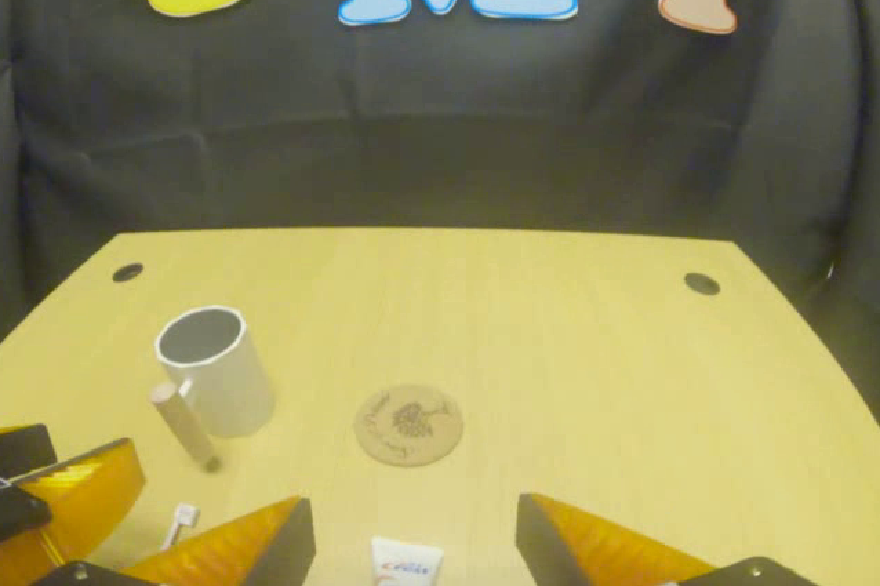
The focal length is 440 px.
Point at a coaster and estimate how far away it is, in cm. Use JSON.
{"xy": [413, 419], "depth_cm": 34.3}
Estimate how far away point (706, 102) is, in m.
0.508
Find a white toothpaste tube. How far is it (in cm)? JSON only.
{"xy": [406, 564], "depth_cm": 21.6}
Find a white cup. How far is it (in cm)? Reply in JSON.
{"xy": [210, 364], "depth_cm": 27.5}
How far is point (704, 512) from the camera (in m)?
0.246
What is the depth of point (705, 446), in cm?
29.9
